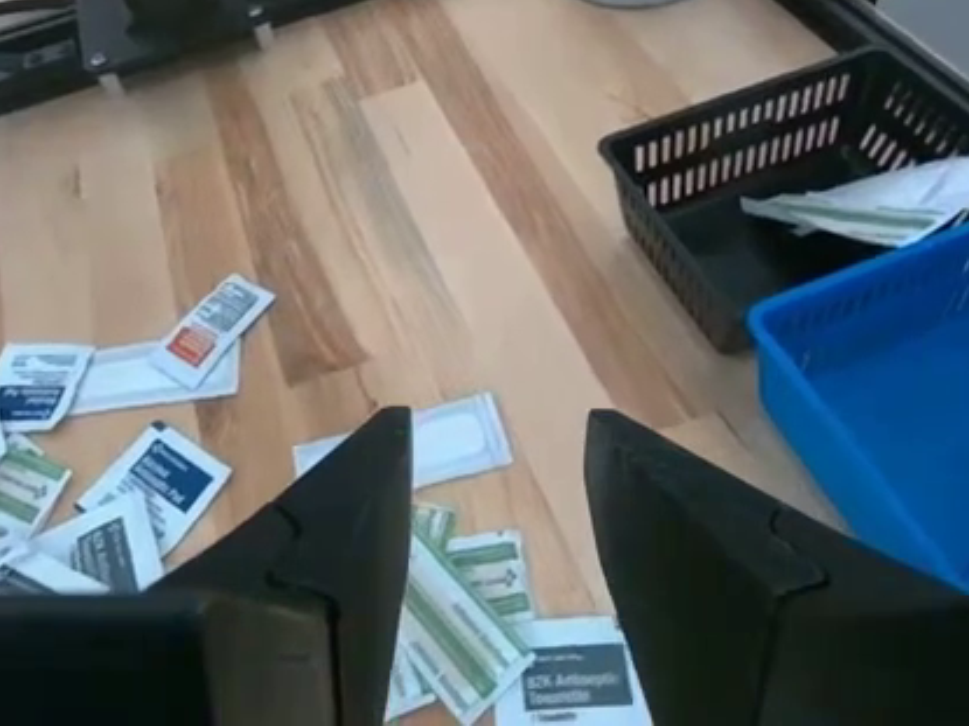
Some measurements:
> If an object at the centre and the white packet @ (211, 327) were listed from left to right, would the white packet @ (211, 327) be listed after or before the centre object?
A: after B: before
B: before
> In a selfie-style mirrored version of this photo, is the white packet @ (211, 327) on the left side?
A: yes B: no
B: no
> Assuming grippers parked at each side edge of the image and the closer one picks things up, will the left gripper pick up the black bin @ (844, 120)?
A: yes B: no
B: no
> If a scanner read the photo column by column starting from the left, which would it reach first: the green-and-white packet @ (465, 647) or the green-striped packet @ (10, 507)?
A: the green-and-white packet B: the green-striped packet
B: the green-striped packet
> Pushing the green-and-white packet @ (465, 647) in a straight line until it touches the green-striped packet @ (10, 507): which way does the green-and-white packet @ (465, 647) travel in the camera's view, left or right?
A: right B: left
B: left
